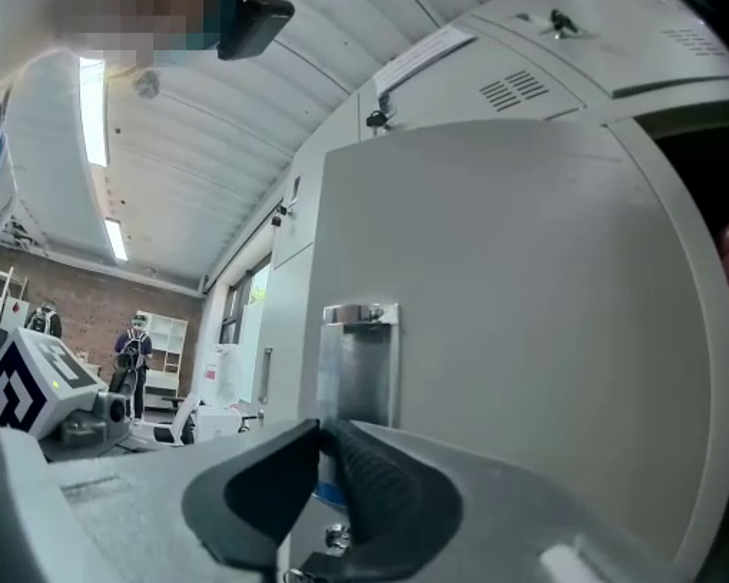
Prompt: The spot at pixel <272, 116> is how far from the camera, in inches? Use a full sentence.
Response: The spot at pixel <272, 116> lies at roughly 53.2 in from the camera.

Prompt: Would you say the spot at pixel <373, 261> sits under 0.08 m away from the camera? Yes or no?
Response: No.

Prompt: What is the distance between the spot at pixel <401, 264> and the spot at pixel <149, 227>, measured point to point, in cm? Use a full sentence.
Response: The 3D distance between the spot at pixel <401, 264> and the spot at pixel <149, 227> comes to 382.5 cm.

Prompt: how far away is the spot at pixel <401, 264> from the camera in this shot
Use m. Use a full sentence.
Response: From where the picture was taken, the spot at pixel <401, 264> is about 0.136 m away.

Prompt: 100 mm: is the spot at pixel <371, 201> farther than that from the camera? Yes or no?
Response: Yes.

